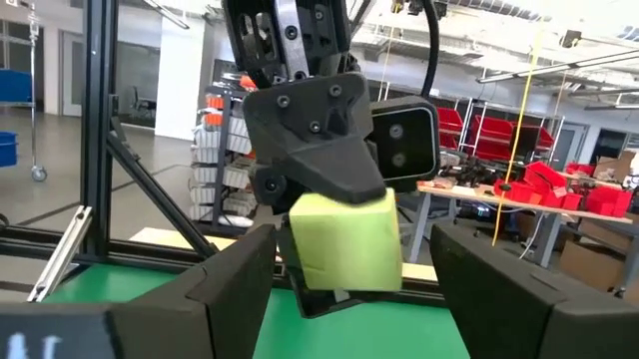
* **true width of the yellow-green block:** 31 millimeters
